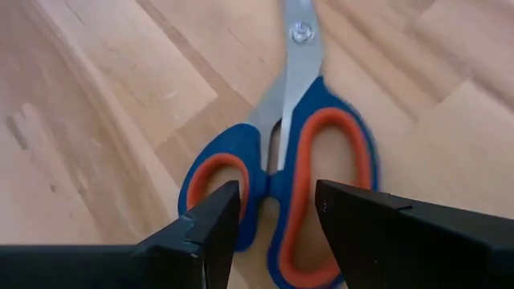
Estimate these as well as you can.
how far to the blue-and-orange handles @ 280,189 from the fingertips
1 cm.
